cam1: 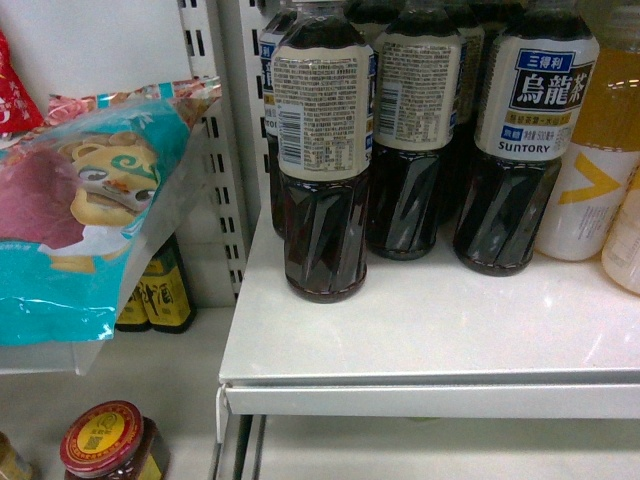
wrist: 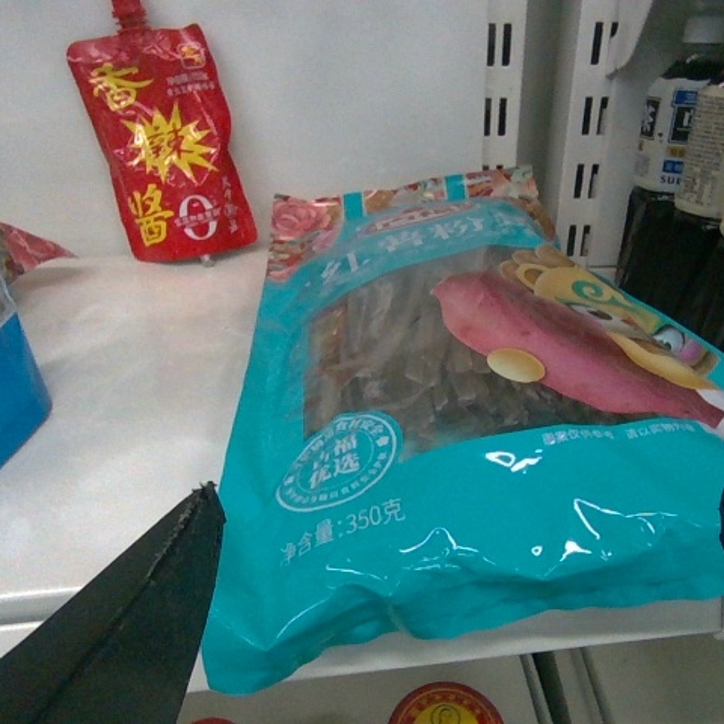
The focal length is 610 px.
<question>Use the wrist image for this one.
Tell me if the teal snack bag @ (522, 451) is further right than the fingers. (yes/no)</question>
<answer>yes</answer>
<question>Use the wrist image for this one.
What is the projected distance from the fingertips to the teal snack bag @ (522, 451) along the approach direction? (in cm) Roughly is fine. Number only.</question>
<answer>6</answer>
